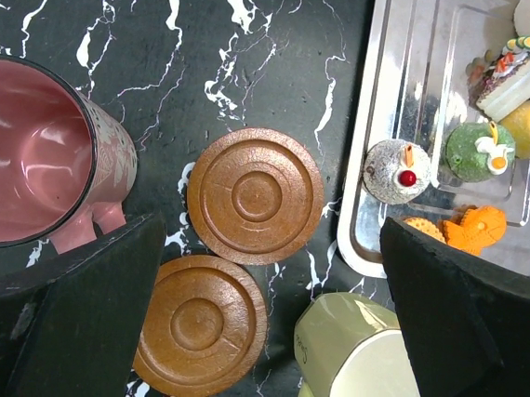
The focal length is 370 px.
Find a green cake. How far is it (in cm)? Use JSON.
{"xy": [481, 148], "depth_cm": 30.3}
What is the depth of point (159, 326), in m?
0.27
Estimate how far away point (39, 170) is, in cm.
26.0
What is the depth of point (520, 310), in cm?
6.6
